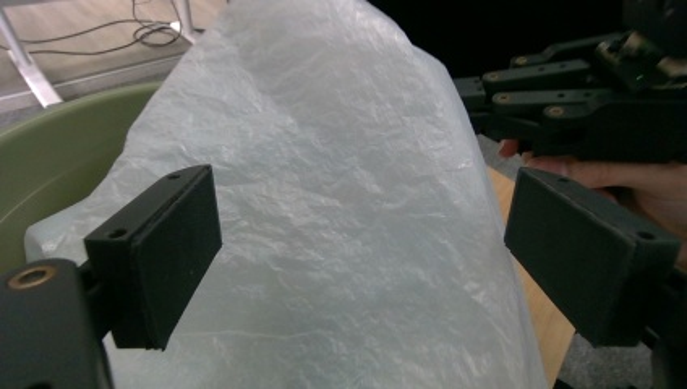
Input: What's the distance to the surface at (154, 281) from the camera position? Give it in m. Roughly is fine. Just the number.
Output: 0.07
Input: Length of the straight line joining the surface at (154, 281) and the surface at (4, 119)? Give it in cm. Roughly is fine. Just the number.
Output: 179
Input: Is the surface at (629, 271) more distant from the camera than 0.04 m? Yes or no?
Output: Yes
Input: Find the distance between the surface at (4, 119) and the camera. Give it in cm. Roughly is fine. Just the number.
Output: 131
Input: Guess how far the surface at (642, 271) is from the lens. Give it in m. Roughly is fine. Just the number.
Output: 0.06
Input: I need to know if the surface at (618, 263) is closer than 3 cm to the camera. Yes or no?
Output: No
